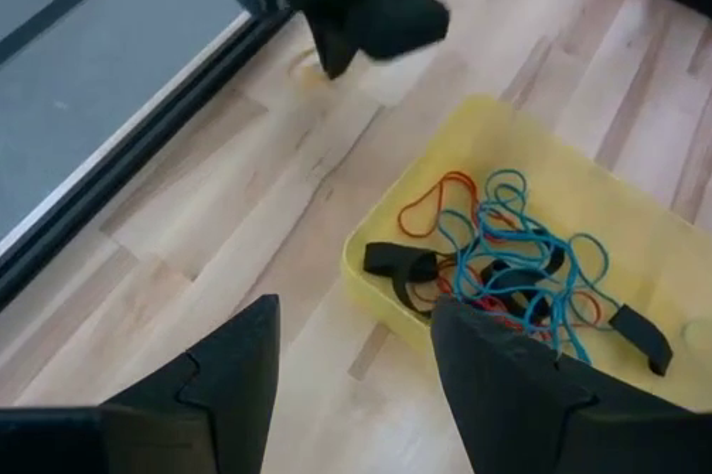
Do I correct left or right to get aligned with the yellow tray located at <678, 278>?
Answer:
Right.
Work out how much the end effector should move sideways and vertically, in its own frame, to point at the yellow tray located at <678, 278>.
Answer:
28.8 cm right, then 10.6 cm down.
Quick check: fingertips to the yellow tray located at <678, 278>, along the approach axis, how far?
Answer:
24.4 cm.
